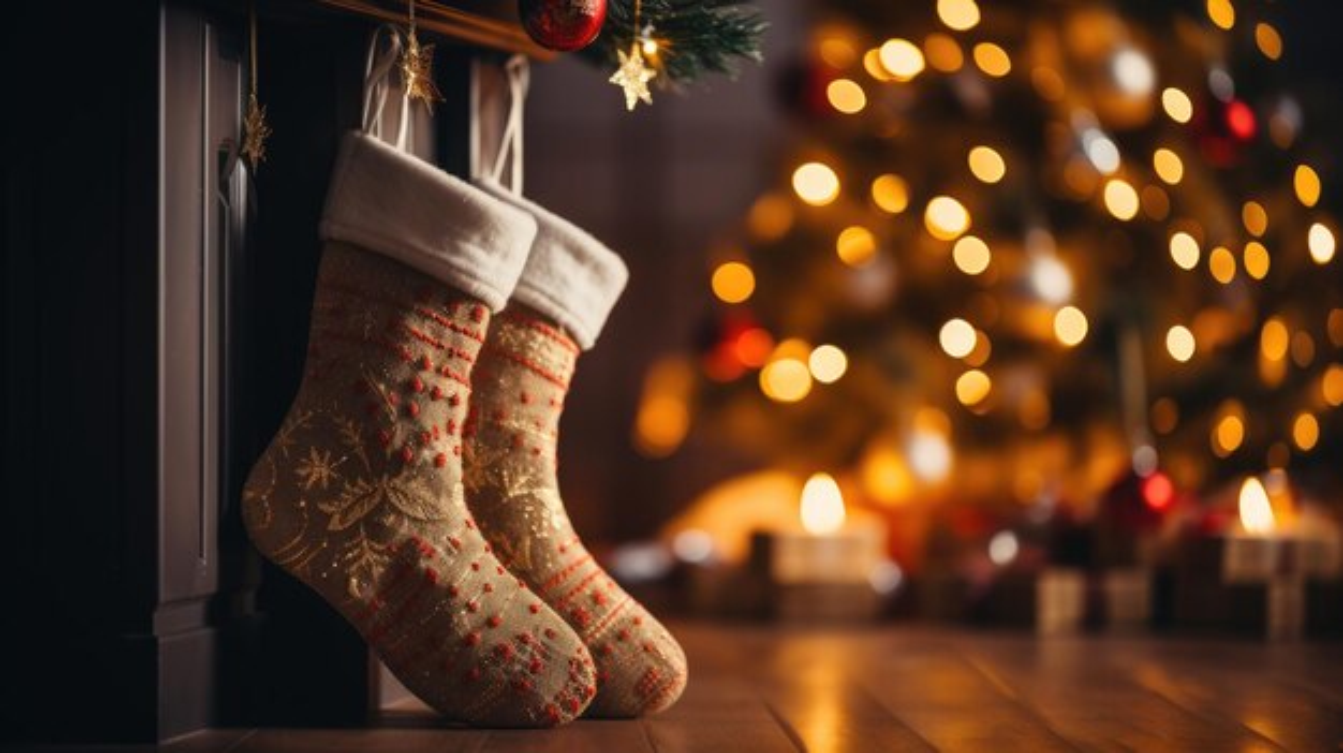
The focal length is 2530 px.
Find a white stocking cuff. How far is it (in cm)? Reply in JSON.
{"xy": [425, 219], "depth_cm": 180.4}
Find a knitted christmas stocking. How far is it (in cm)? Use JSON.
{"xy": [406, 447], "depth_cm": 179.6}
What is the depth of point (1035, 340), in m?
2.907
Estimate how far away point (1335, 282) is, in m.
2.814
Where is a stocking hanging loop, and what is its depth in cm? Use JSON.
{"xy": [513, 123], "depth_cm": 200.9}
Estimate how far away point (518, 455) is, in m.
1.887
